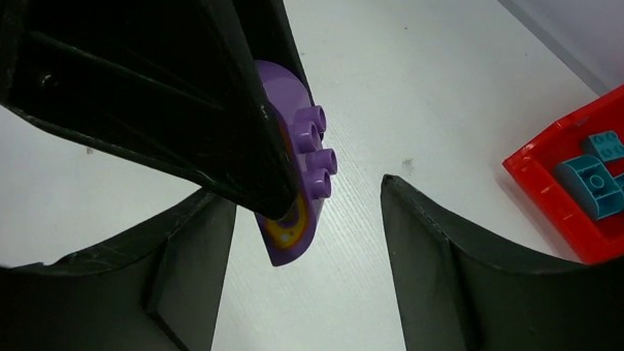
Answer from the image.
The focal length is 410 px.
In the gripper's forward direction, the gap from the tips to the red tray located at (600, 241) measures 8.0 cm.
With the gripper as reference, the red tray sits to the right.
